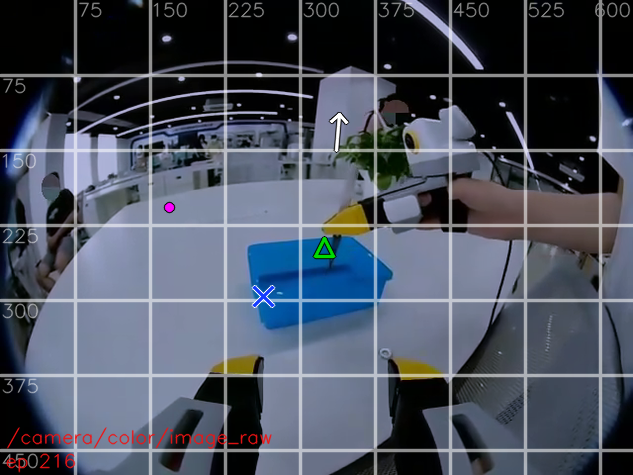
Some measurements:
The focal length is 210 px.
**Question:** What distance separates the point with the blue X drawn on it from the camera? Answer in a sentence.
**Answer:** In this image, the depth of the point with the blue X drawn on it is roughly 19.9 centimeters.

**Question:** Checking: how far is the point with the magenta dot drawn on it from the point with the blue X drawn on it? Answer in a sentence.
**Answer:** The distance from the point with the magenta dot drawn on it to the point with the blue X drawn on it is 72.7 centimeters.

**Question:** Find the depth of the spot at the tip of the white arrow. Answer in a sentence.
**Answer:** From the viewpoint of this photo, the spot at the tip of the white arrow is 262.6 centimeters away.

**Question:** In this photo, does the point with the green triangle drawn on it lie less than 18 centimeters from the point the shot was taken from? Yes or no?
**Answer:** No.

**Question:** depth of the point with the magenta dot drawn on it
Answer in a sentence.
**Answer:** From the viewpoint of this photo, the point with the magenta dot drawn on it is 62.0 centimeters away.

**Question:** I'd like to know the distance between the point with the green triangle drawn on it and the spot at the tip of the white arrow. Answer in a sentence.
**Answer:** The real-world distance between the point with the green triangle drawn on it and the spot at the tip of the white arrow is approximately 316.2 centimeters.

